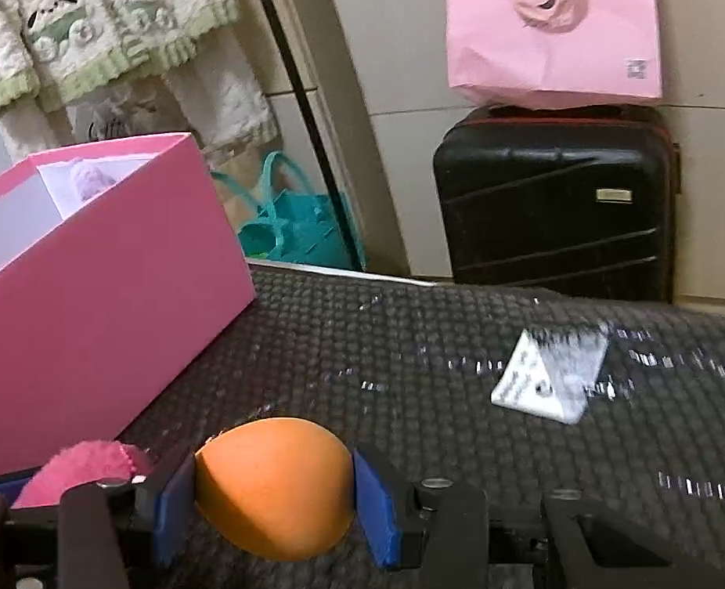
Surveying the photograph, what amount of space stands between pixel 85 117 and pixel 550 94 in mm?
1218

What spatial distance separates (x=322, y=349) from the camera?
294 millimetres

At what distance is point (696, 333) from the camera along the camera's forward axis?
0.22 metres

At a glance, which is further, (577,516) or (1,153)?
(1,153)

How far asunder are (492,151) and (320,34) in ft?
1.97

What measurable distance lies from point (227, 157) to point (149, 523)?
3.921ft

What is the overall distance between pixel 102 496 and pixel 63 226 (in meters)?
0.18

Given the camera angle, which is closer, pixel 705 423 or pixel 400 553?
pixel 400 553

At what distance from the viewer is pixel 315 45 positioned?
1.19m

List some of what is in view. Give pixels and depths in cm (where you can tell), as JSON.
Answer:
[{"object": "pink tote bag", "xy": [553, 13], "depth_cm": 71.1}, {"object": "pink box", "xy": [29, 327], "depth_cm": 22.2}, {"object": "white card", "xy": [553, 373], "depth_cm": 23.2}, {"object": "black suitcase", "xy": [553, 201], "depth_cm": 77.4}, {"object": "pom-pom", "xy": [84, 467]}, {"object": "orange egg-shaped sponge", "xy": [275, 487], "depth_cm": 12.4}]

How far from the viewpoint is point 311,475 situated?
0.418 feet

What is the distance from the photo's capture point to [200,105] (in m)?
1.23

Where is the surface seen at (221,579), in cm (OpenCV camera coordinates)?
(-4.9, 10.5, 19.2)

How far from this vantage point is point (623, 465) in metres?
0.19

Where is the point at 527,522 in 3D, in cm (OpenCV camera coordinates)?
(2.8, 3.6, 8.6)

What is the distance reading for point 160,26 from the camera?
3.304ft

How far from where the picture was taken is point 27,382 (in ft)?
0.73

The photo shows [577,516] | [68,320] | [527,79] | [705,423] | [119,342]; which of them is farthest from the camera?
[527,79]
